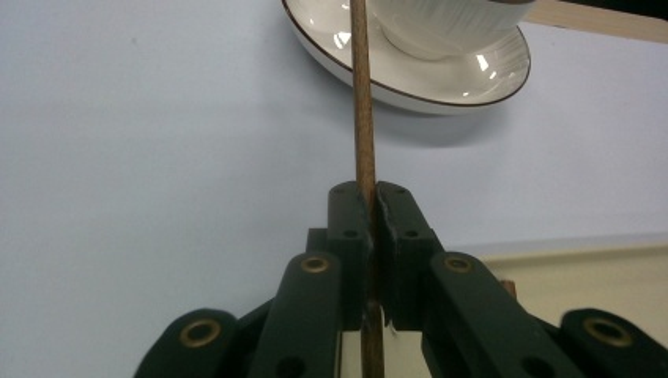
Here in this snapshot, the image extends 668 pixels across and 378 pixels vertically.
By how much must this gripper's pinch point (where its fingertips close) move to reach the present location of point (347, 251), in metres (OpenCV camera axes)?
(-0.007, 0.006, -0.038)

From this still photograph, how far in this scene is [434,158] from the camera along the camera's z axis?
0.209m

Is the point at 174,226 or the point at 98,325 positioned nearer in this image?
the point at 98,325

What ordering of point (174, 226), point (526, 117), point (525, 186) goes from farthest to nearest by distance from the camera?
point (526, 117) → point (525, 186) → point (174, 226)

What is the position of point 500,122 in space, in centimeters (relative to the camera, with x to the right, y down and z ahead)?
(11.8, -4.8, 24.2)

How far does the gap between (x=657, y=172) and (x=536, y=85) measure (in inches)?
4.27

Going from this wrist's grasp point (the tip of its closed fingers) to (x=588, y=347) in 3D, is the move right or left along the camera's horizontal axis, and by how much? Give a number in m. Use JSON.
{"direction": "right", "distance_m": 0.029}

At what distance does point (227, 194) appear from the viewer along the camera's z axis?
0.542ft

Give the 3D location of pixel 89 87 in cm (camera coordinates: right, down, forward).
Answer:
(-12.8, -5.3, 17.7)

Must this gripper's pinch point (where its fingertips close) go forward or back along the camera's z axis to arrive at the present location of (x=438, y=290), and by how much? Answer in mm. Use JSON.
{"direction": "back", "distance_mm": 48}

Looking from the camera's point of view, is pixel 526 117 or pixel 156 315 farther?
pixel 526 117

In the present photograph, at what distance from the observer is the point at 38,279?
0.425 ft

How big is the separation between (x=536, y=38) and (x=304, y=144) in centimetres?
26.5

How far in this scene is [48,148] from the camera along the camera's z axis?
156 mm

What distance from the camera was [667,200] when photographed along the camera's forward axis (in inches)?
9.50

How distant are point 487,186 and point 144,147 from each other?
0.630 ft

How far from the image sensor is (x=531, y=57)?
0.971 feet

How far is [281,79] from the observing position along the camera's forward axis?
0.212 m

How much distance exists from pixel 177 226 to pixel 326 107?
109 millimetres

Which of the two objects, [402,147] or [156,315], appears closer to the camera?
[156,315]

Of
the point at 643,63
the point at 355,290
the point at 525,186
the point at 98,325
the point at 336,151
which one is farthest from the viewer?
the point at 643,63

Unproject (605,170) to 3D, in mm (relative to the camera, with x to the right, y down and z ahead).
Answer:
(194, -13, 242)

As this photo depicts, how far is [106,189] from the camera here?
0.153m

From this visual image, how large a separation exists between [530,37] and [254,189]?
0.300 metres

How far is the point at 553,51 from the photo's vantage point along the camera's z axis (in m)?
0.311

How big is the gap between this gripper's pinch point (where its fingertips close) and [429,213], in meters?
0.085

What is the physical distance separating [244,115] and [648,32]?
1.543ft
